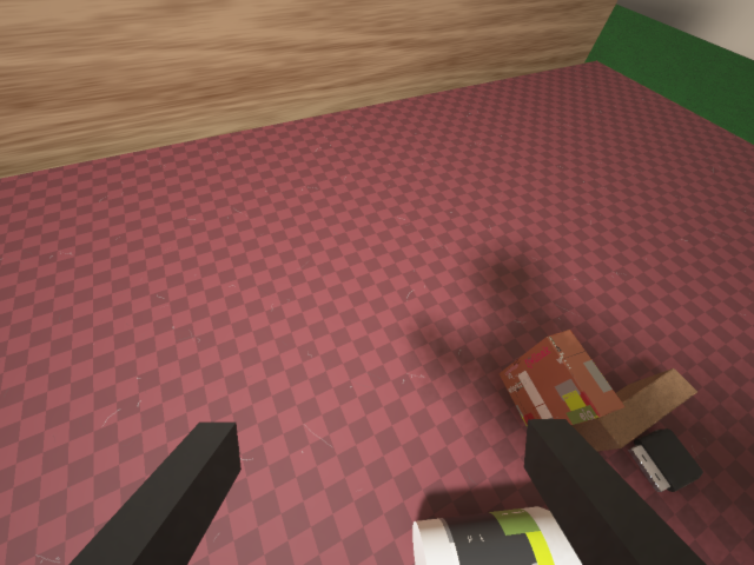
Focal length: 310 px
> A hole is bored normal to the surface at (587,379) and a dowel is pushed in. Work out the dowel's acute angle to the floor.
90 deg
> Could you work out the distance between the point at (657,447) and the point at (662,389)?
5 cm
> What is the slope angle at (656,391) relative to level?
0 deg
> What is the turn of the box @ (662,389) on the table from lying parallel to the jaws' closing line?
26 deg
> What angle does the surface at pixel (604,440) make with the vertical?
0 deg
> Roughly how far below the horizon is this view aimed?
57 deg
